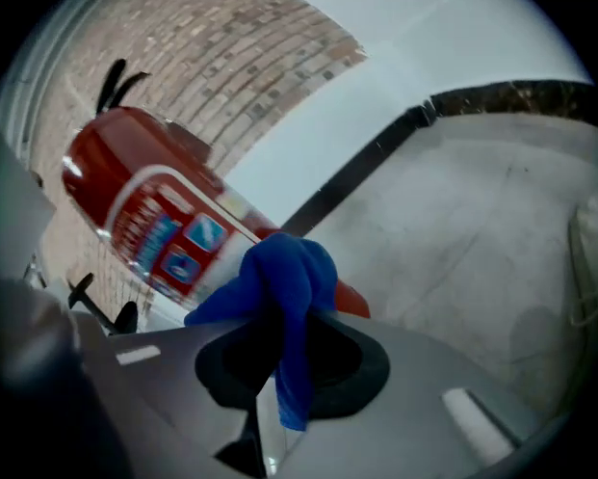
**Question:** Order the spot at (350, 136) and the spot at (373, 195) by distance to the camera: which is closest?
**Answer:** the spot at (350, 136)

**Question:** Depth to the spot at (229, 134), please.
**Answer:** approximately 0.380 metres

**Question:** Say which is more distant from the camera: the spot at (237, 151) or the spot at (364, 222).
**Answer:** the spot at (364, 222)

**Question:** How far is the spot at (364, 222) located from the spot at (229, 134)?
**Answer:** approximately 0.547 metres

